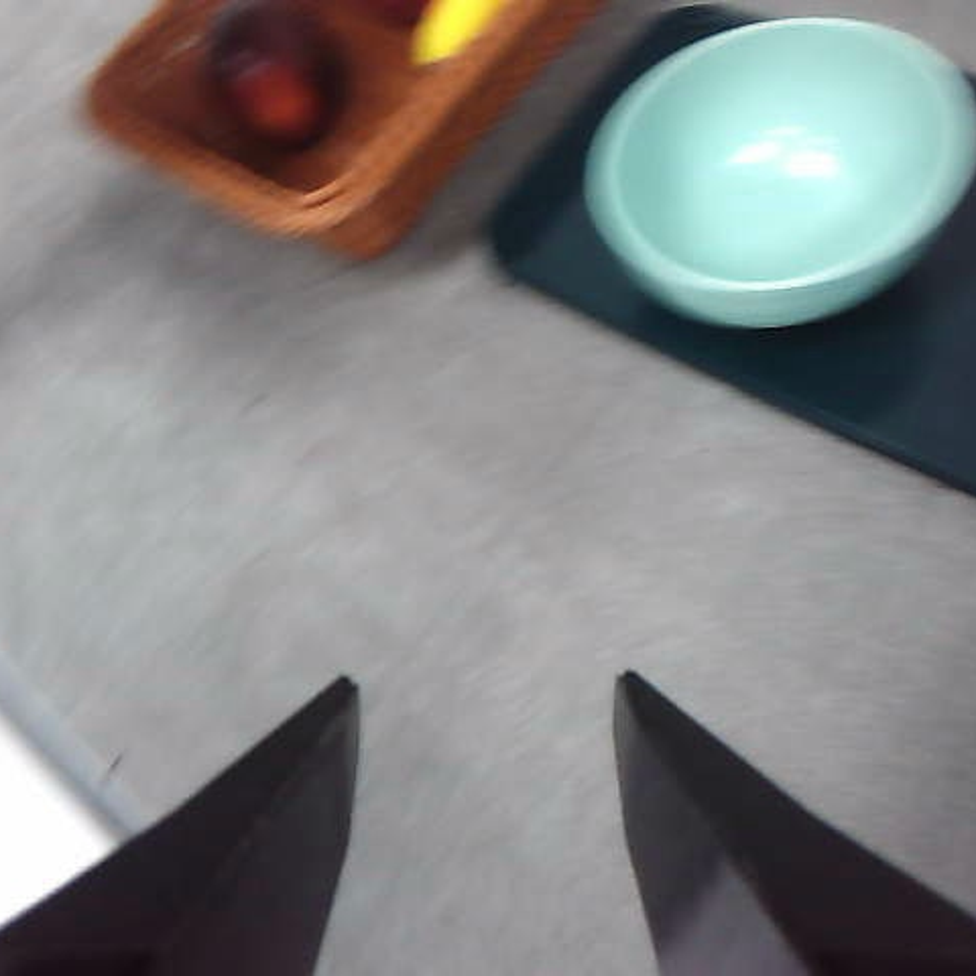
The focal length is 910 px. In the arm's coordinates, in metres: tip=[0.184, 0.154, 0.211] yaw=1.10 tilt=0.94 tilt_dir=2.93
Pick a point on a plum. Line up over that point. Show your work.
Plum: pixel (273, 84)
Going straight down, the gripper lands at: (685, 884)
Error right in the picture ≈ -0.145 m
Error up in the picture ≈ 0.338 m
Picture right, in the arm's axes = (cos(yaw), sin(yaw)) = (cos(1.10), sin(1.10)) = (0.454, 0.891)
Picture up, in the arm's axes = (-sin(yaw), cos(yaw)) = (-0.891, 0.454)
Move = error right · picture right + error up · picture up = -0.145 · (0.454, 0.891) + 0.338 · (-0.891, 0.454) = (-0.367, 0.024) m
Goal = tip + move = (0.184, 0.154) + (-0.367, 0.024) = (-0.183, 0.178) m
Distance to move = √((-0.367)² + 0.024²) = 0.368 m
Already lined up (within 0.02 m)? 0.368 ≥ 0.02, so no
